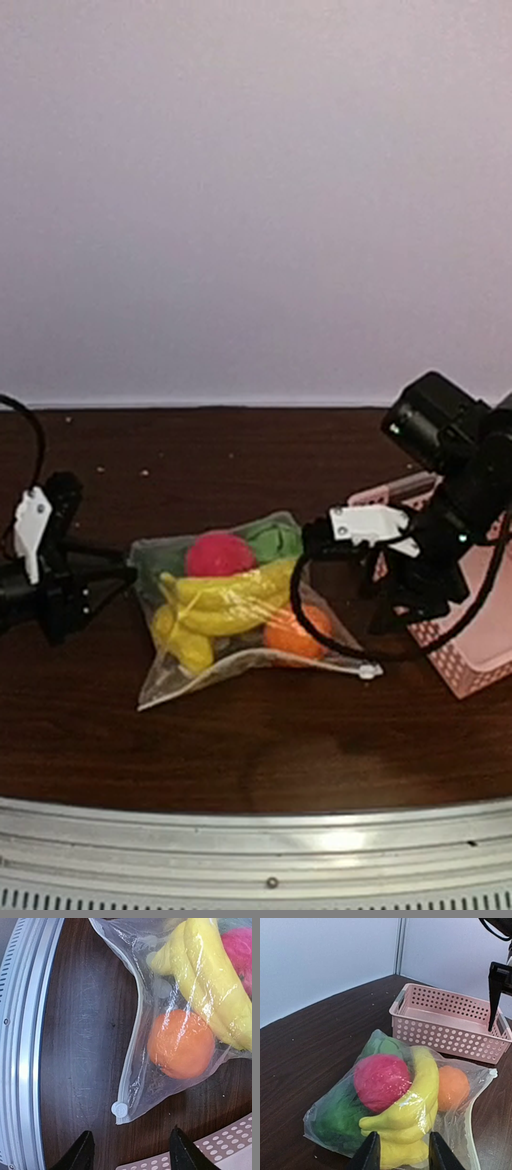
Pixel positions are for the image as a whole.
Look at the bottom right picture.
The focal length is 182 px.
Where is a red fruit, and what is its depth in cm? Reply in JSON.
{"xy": [381, 1081], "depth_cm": 19.6}
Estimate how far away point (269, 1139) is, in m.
0.216
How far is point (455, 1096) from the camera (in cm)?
26.9
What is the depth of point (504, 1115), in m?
0.304
